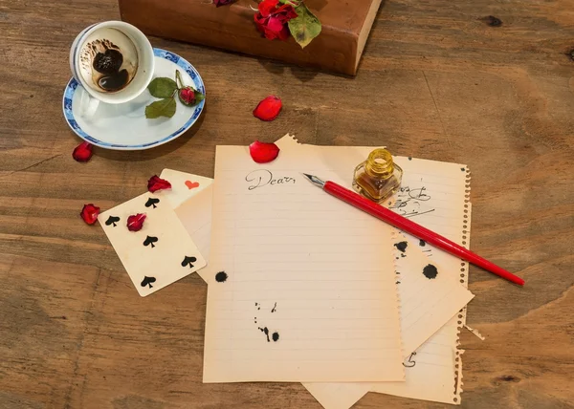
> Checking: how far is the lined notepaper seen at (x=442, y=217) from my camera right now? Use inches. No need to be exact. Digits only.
30
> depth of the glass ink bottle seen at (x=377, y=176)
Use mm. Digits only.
763
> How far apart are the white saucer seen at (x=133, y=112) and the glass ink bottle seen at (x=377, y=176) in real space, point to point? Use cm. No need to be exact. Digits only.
23
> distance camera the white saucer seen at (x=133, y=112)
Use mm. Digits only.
825
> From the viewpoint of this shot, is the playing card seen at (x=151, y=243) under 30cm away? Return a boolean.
False
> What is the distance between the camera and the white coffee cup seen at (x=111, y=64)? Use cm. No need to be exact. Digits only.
80
